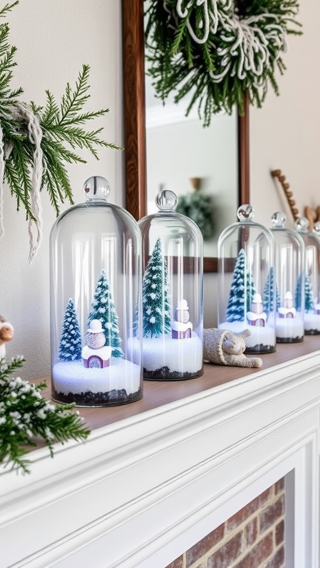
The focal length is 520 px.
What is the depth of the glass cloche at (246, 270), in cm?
108.1
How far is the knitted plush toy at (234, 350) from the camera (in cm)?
93.5
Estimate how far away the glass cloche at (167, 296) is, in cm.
82.6
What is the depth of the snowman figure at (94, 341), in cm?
67.1
